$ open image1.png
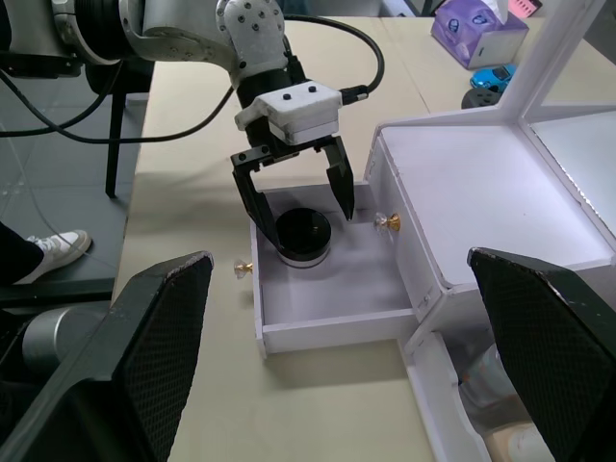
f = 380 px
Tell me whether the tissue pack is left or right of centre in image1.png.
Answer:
Right.
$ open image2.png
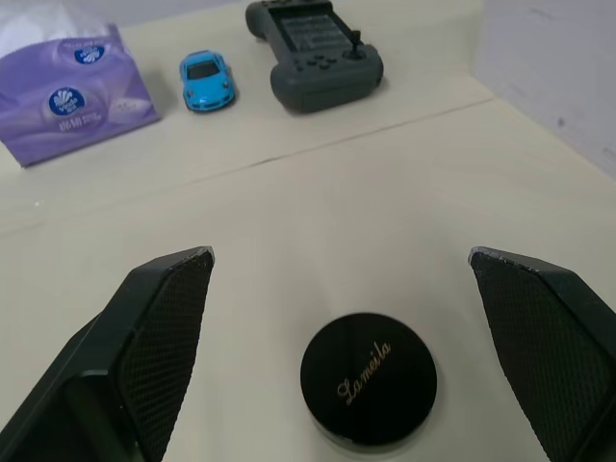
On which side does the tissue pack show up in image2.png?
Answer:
Left.
